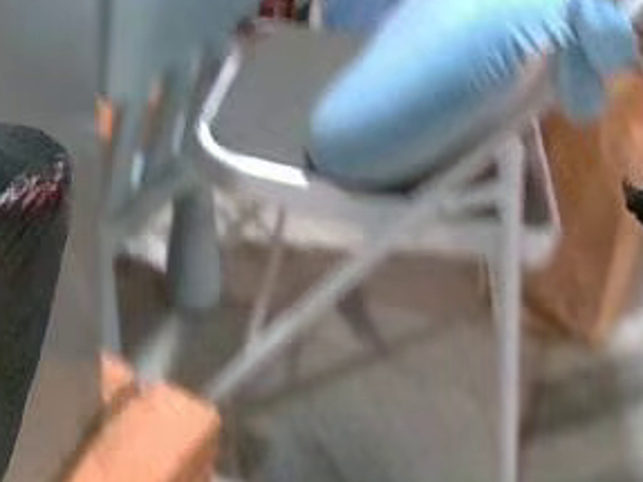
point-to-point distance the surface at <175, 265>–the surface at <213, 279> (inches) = 2.2
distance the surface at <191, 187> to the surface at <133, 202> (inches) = 6.5
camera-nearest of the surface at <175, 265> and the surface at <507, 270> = surface at <507, 270>
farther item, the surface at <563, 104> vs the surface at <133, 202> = surface at <133, 202>
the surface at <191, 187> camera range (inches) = 45.3
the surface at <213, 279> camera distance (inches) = 48.8
